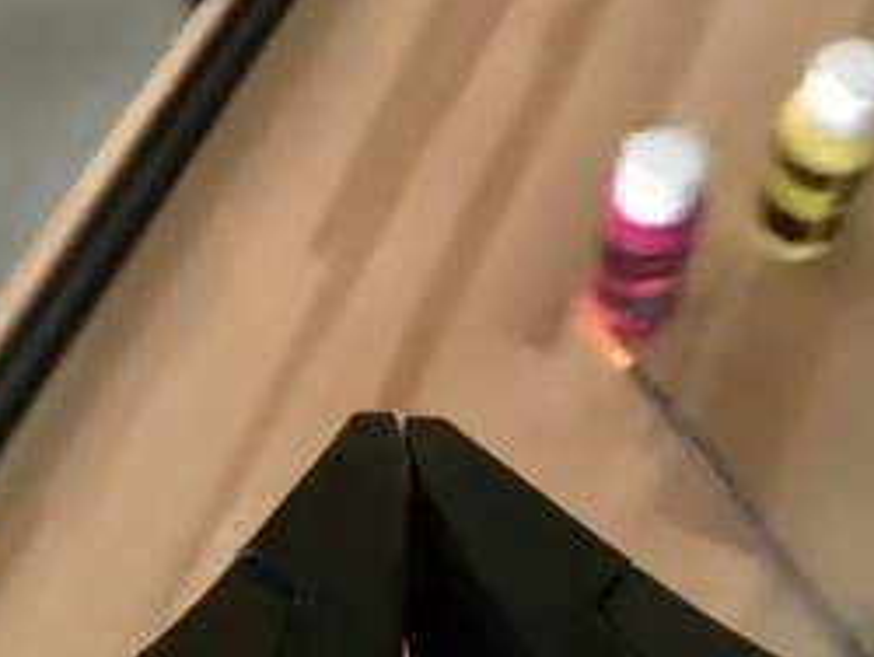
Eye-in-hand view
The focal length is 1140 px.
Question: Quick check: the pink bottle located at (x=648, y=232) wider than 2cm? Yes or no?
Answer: yes

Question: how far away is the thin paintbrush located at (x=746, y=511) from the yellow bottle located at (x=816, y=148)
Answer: 13.0cm

